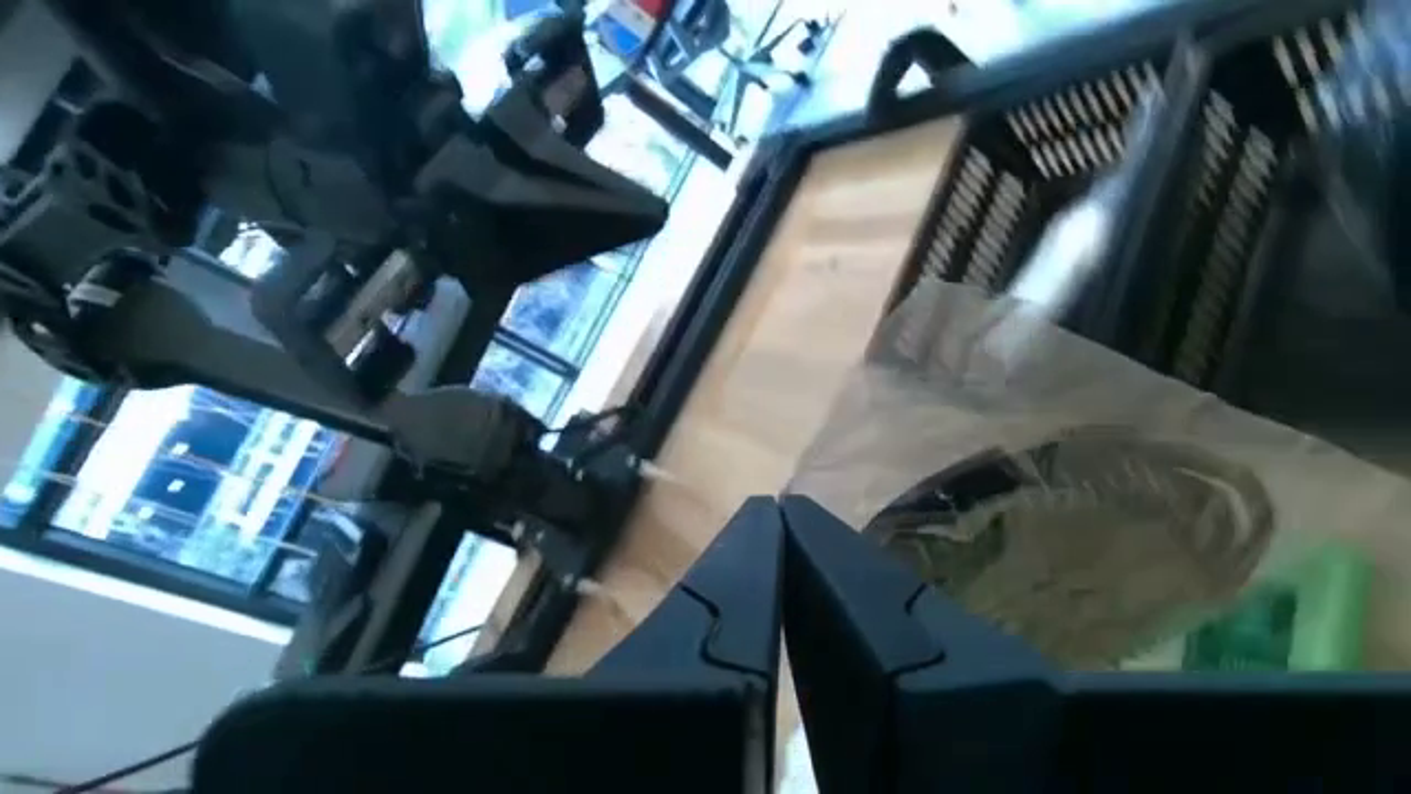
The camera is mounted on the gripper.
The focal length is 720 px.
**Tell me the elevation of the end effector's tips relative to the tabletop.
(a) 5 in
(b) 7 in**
b

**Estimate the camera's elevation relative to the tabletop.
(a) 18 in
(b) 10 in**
b

